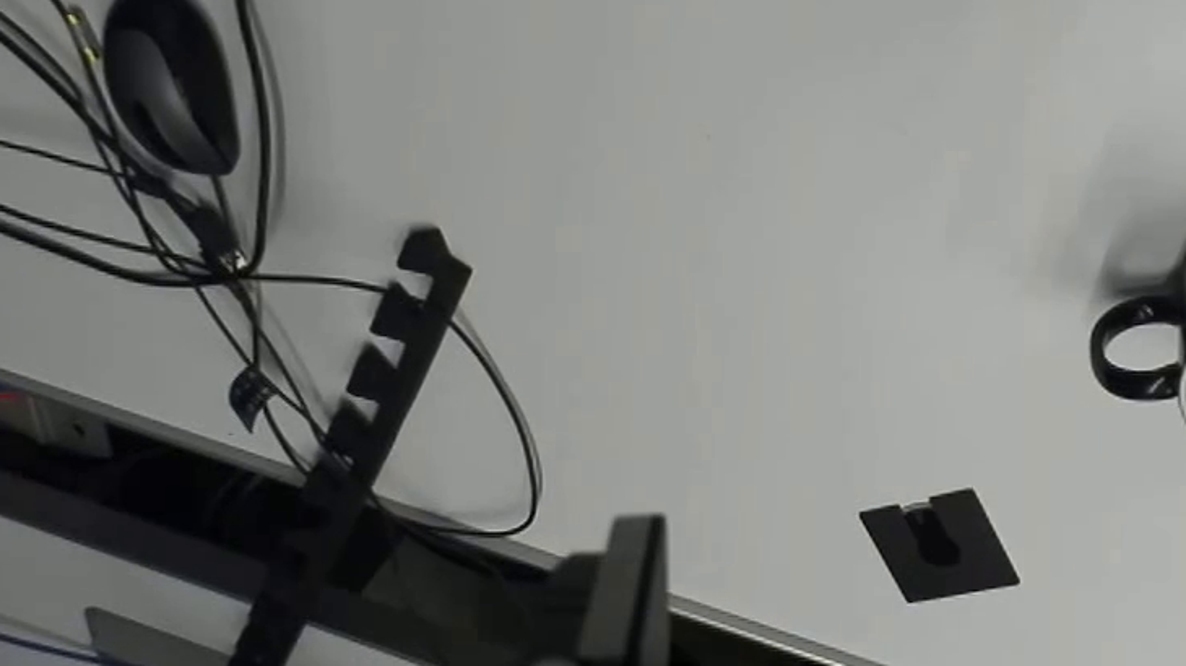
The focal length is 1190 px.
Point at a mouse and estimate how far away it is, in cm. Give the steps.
Pixel: (169, 77)
Edge pixels: (111, 97), (226, 61)
Size in pixels = sqrt((226 - 111)**2 + (97 - 61)**2) = 121 px
Real size ~ 6.8 cm
Depth = focal length * real size / size in pixels = 1190 * 6.8 / 121 = 66.9 cm
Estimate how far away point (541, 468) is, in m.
0.82
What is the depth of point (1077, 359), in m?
0.64
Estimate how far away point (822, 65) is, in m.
0.59
